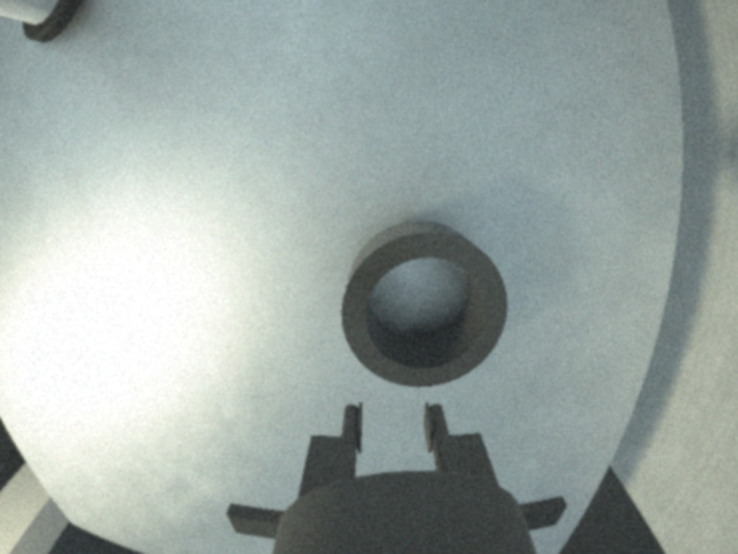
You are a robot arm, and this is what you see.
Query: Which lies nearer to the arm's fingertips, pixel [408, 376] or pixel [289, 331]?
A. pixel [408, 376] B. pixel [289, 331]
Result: A
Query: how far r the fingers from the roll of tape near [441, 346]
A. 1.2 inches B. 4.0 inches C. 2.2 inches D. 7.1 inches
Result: B
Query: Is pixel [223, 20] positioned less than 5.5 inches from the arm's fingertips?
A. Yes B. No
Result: B
